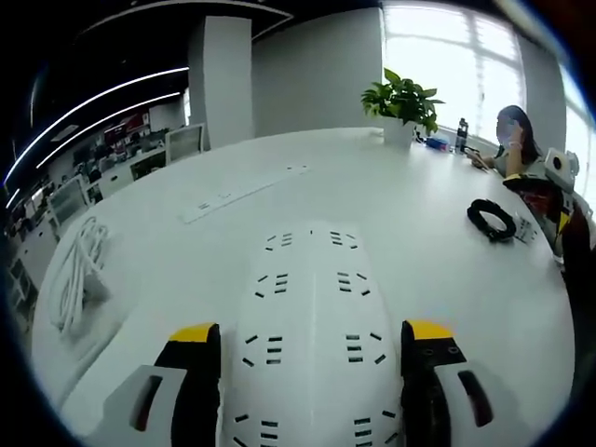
Input: Where along the depth axis is point column 224, row 111, counting from the camera? (Unit: millimeters) No need to be exact. Tell me briefly.
Output: Depth: 2178 mm.
Input: Between point column 311, row 76 and point column 429, row 288, which is further from where the shot was taken? Tell me briefly.
Output: Point column 311, row 76 is farther.
Input: What's the distance to point column 279, row 103 from the camera position? (Unit: millimeters) No need to be exact. Tell me briefly.
Output: 2592 mm or so.
Input: Is point column 429, row 176 further away from the camera than point column 402, row 325? (yes/no)
Output: yes
Input: I want to know how far point column 277, row 221 is from the camera. (Unit: millimeters) No need to be exact. Tell me briefly.
Output: I'd say 235 mm.
